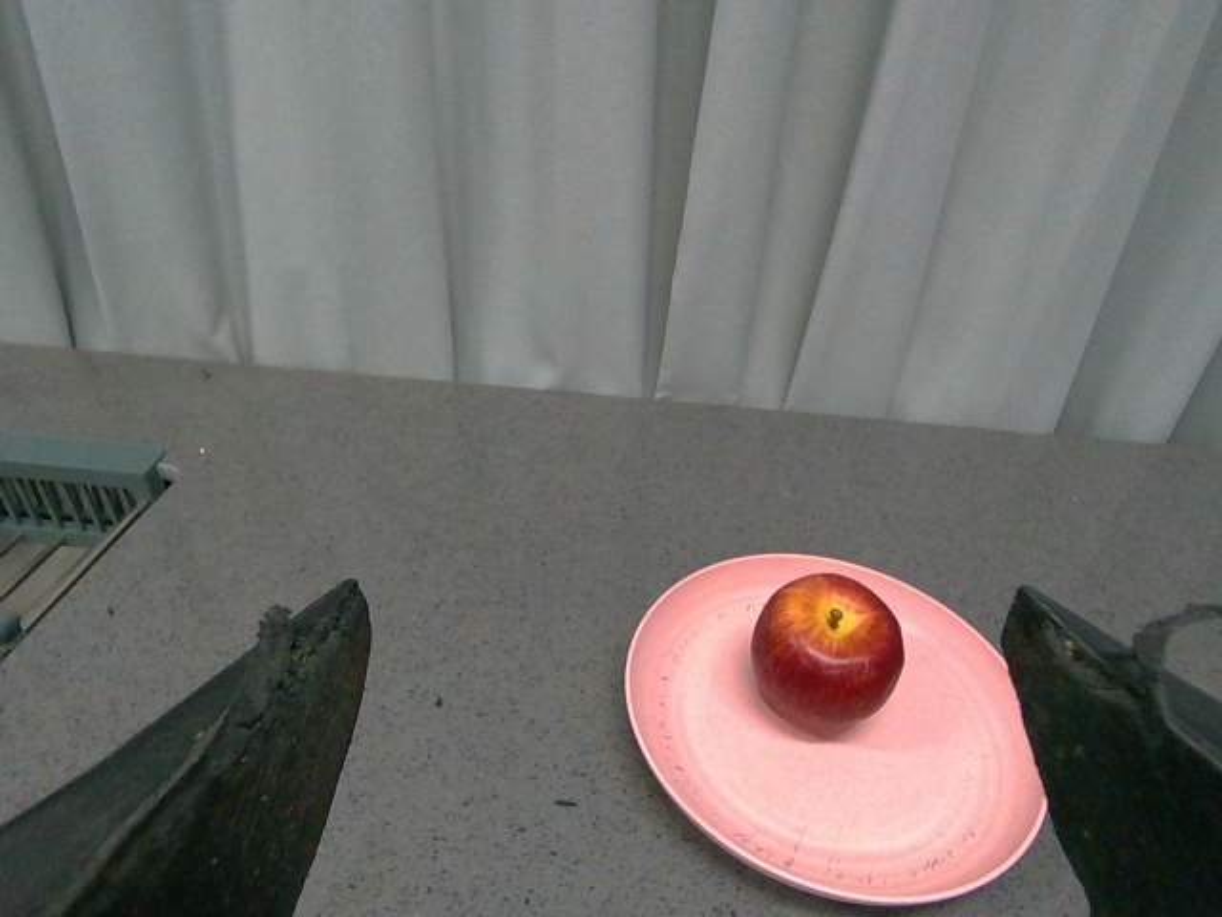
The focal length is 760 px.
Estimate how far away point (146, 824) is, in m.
0.06
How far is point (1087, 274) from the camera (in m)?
0.67
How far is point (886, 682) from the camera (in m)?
0.39
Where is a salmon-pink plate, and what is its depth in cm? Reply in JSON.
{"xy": [909, 810], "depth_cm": 38.6}
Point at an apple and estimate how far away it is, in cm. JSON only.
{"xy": [825, 639], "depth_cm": 39.4}
